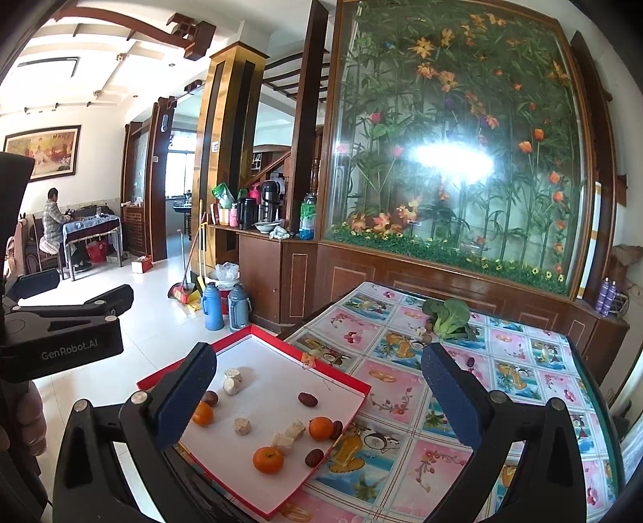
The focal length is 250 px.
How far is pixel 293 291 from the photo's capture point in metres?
1.738

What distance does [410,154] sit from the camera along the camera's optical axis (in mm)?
1313

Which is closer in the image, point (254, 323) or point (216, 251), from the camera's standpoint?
point (254, 323)

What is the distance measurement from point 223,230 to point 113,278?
179.1cm

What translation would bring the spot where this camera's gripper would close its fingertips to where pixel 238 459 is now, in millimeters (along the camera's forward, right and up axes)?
(96, -98, -190)

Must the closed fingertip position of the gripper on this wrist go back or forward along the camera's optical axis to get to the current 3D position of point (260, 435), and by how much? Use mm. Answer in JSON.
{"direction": "forward", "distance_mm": 137}

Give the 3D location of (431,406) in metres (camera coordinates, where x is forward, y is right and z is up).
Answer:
(0.342, 0.190, -0.226)

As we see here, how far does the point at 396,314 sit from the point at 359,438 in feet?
1.416

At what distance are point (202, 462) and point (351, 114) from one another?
1796mm

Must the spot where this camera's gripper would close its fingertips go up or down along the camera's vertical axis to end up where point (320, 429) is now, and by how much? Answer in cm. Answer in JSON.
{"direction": "down", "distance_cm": 16.4}

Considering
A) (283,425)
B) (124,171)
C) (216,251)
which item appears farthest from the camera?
(124,171)

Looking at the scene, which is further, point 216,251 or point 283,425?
point 216,251

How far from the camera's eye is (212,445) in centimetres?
23.5

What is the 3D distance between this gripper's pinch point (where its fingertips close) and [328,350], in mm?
379

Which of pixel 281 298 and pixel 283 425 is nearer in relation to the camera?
pixel 283 425

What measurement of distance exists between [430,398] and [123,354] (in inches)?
71.07

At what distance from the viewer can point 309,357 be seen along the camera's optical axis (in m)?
0.407

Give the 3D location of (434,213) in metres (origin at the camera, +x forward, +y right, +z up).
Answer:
(1.341, 0.695, 0.351)

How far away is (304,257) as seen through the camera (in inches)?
65.85

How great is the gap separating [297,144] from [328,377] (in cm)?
158.5

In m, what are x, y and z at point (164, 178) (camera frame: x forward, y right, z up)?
(2.906, -2.234, 1.351)

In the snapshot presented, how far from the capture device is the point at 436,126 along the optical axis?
1.183 meters

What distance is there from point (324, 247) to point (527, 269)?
1357mm

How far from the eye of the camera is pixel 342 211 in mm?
1618

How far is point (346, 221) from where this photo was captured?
5.298 ft

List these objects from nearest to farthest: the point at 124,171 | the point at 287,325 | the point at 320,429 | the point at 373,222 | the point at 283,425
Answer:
the point at 320,429, the point at 283,425, the point at 373,222, the point at 287,325, the point at 124,171

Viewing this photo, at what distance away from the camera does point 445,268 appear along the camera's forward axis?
1.305 metres
